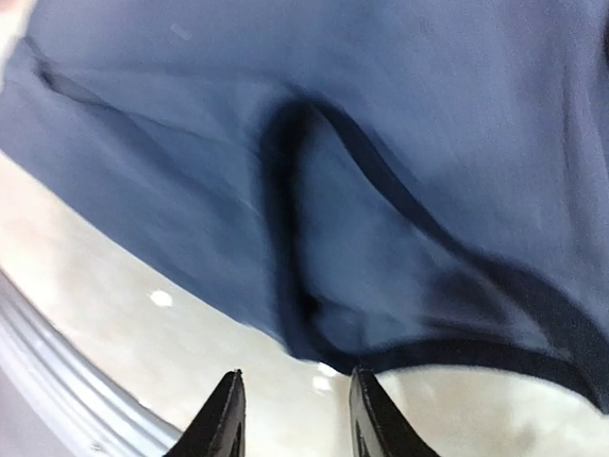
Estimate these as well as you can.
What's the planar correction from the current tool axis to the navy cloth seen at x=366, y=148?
36 millimetres to the right, 37 millimetres up
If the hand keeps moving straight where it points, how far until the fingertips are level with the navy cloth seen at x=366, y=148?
109 millimetres
